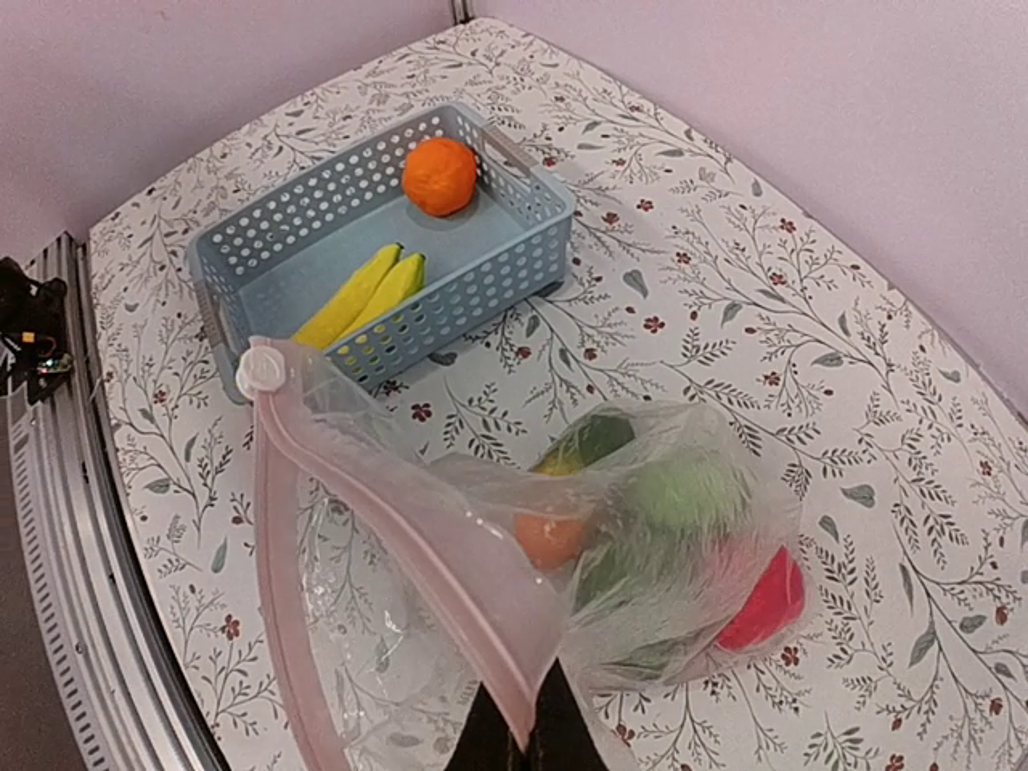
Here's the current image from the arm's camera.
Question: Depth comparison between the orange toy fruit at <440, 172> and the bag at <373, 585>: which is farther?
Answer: the orange toy fruit

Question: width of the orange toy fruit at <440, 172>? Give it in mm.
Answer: 67 mm

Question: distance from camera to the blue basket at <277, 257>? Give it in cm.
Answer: 50.3 cm

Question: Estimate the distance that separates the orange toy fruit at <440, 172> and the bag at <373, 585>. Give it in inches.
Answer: 13.6 in

